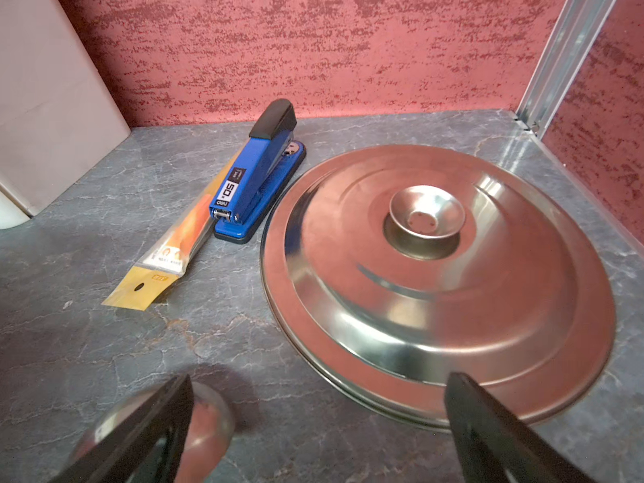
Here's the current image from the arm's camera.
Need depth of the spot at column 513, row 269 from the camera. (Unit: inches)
7.8 inches, roughly.
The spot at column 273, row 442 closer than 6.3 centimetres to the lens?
No
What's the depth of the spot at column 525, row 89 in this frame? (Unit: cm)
39.2 centimetres or so.
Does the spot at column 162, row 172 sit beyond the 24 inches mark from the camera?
No
